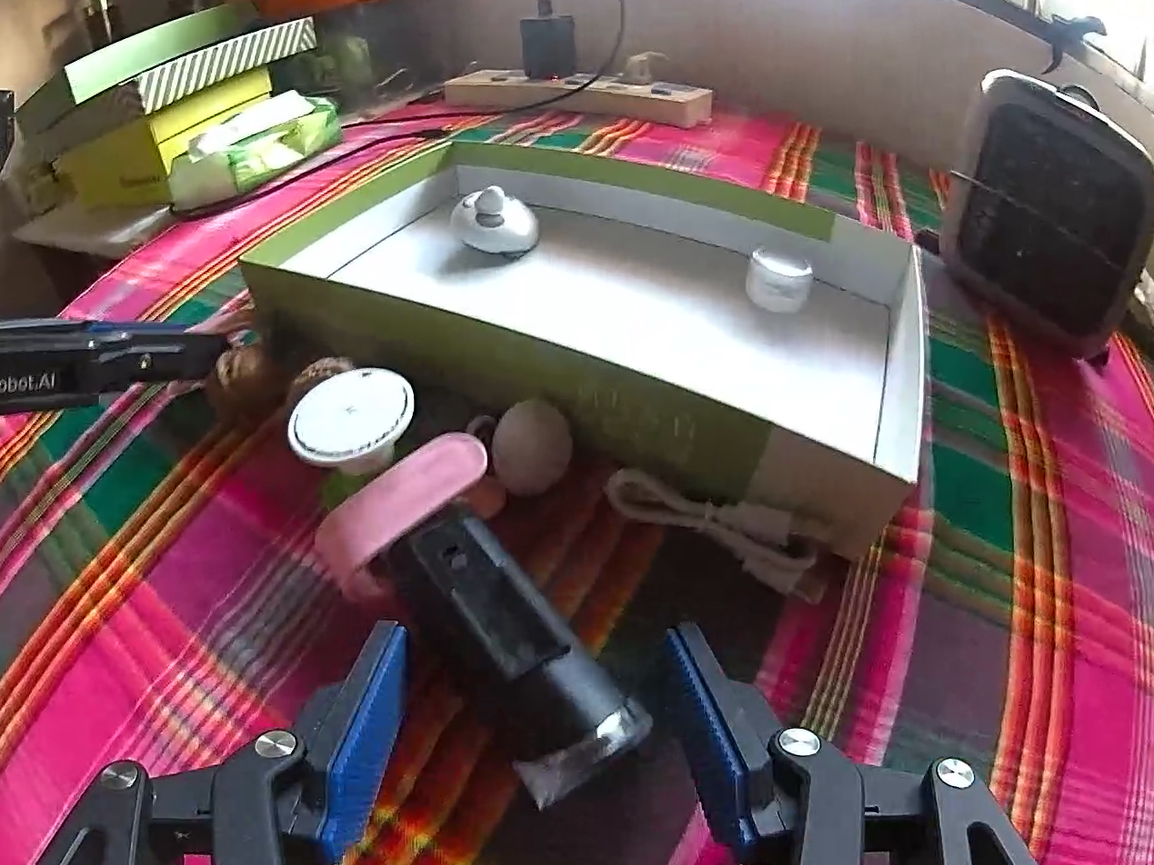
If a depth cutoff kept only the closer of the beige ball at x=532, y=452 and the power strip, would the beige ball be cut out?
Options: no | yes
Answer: no
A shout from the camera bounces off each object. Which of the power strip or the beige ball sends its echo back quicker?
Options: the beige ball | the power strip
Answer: the beige ball
